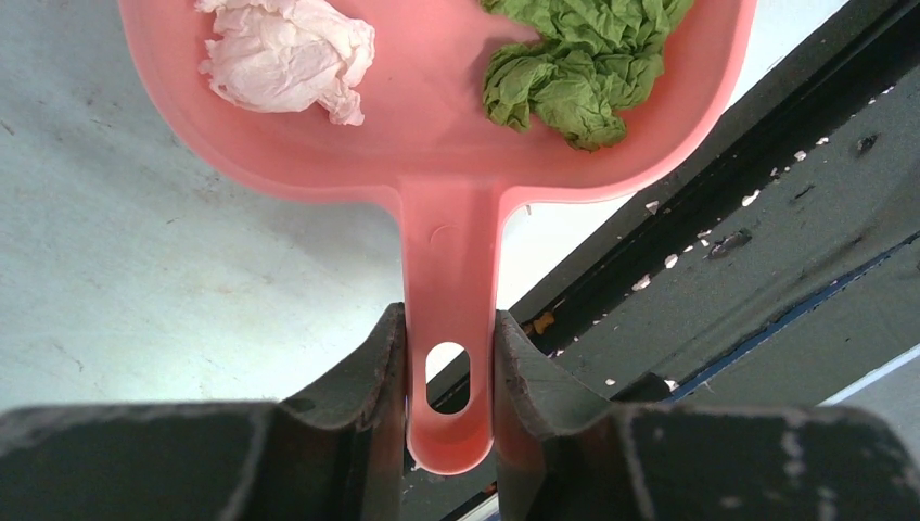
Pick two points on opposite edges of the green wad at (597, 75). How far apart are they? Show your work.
Physical size ≈ 4.7 cm
Endpoints: (484, 75), (660, 75)
Size in the image = 660 − 484 = 176 px
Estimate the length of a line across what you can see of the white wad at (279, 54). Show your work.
Physical size ≈ 4.0 cm
Endpoints: (205, 43), (368, 68)
Size in the image = √((368 − 205)² + (68 − 43)²) = 165 px
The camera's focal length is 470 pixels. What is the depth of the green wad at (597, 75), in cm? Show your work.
Depth = focal length × physical size / size in the image = 470 × 4.7 / 176 = 12.6 cm
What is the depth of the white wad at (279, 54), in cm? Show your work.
Depth = focal length × physical size / size in the image = 470 × 4.0 / 165 = 11.4 cm
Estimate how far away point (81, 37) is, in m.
0.123
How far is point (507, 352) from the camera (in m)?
0.104
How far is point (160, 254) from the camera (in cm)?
15.7
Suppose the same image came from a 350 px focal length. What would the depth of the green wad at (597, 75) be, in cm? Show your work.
Depth = focal length × physical size / size in the image = 350 × 4.7 / 176 = 9.3 cm
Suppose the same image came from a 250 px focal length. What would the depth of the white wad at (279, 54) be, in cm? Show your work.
Depth = focal length × physical size / size in the image = 250 × 4.0 / 165 = 6.1 cm
